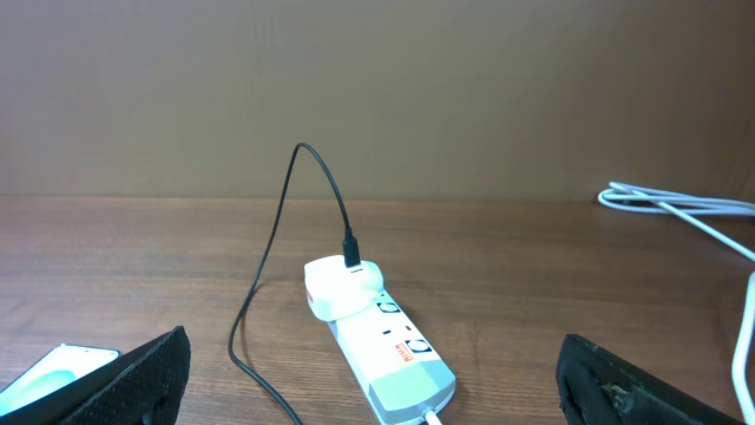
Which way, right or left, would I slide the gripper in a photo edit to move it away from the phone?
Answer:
Right.
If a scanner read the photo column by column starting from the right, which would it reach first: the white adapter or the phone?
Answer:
The white adapter.
